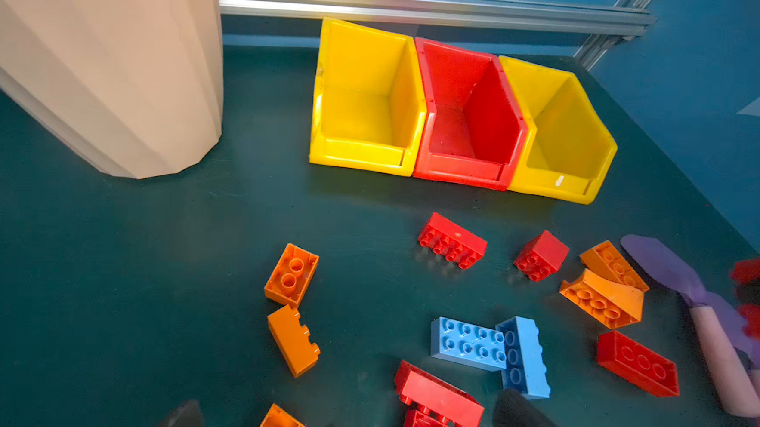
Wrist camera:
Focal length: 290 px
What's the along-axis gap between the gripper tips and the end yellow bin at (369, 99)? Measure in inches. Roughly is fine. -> 16 inches.
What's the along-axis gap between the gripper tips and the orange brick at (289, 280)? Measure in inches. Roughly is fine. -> 6 inches.
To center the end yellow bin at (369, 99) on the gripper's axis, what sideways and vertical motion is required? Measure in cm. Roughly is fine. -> Right 5 centimeters and up 7 centimeters.
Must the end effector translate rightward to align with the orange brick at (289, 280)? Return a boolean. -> False
